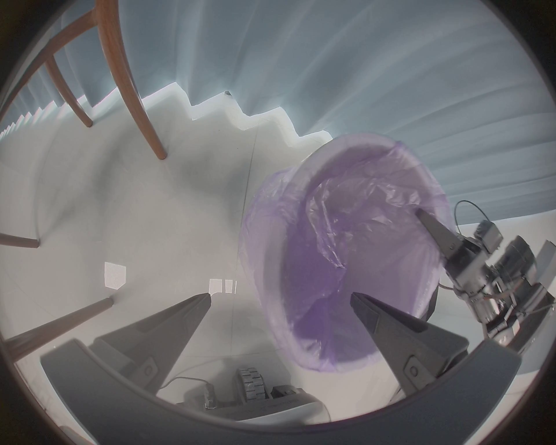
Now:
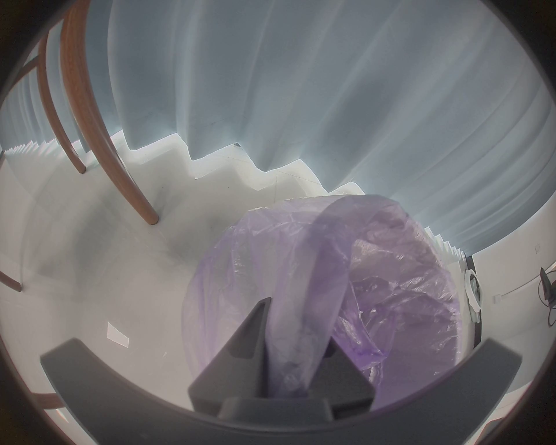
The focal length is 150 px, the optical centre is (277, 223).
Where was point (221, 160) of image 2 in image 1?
[214, 105]
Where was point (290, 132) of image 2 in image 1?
[270, 88]
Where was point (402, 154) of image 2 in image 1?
[369, 114]
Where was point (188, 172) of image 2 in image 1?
[187, 115]
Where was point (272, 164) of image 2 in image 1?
[255, 110]
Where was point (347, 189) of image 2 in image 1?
[319, 136]
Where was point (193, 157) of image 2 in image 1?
[192, 103]
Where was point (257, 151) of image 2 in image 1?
[243, 100]
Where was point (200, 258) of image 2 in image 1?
[199, 179]
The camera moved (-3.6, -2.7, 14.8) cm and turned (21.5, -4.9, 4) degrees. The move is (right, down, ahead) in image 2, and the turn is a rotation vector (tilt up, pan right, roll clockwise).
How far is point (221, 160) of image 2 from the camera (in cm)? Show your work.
In image 1: (214, 105)
Lens distortion: too large to triangulate
Estimated depth ~ 41.8 cm
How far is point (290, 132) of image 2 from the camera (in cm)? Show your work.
In image 1: (270, 88)
Lens distortion: too large to triangulate
Estimated depth ~ 31.2 cm
